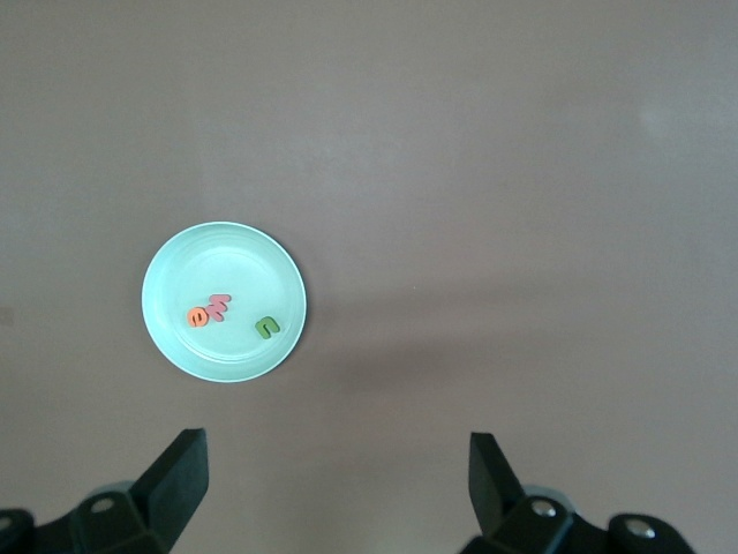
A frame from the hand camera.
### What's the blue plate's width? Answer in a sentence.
It measures about 7.8 inches.

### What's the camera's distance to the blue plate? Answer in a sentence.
The camera is 22.2 inches from the blue plate.

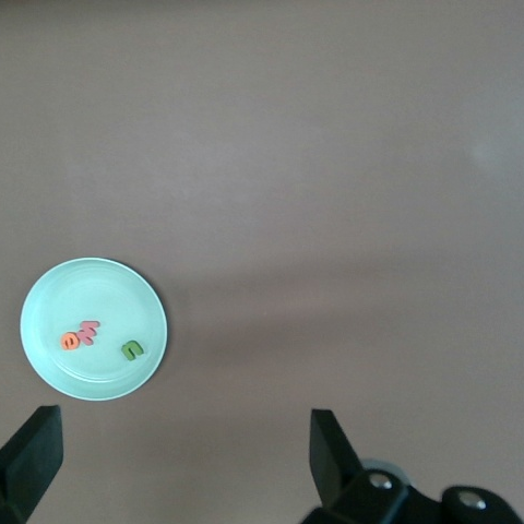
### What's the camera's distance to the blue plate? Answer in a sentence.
The camera is 22.9 inches from the blue plate.

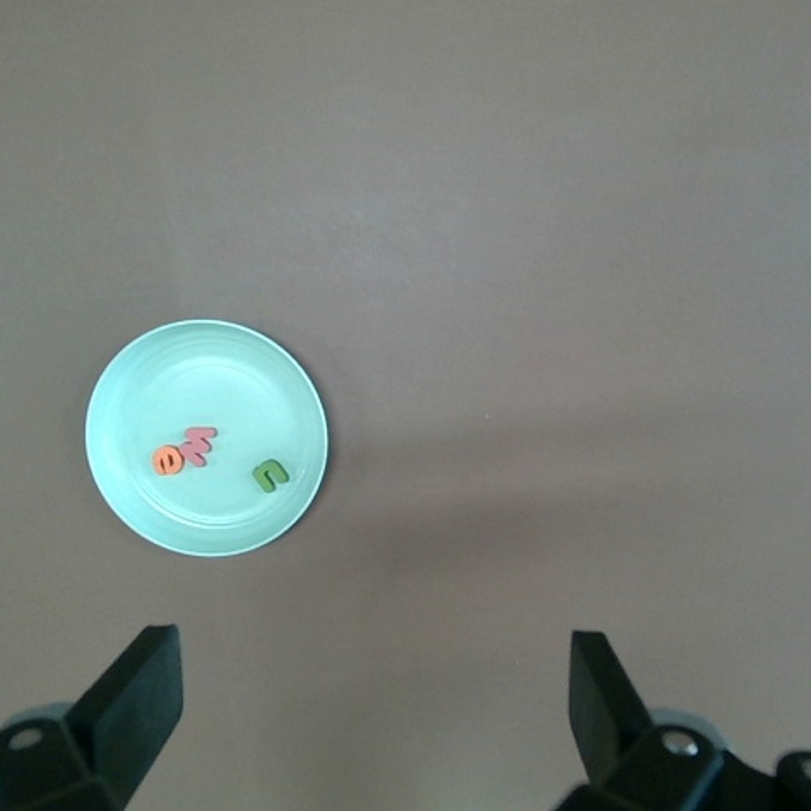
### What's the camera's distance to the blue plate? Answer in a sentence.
The camera is 21.9 inches from the blue plate.

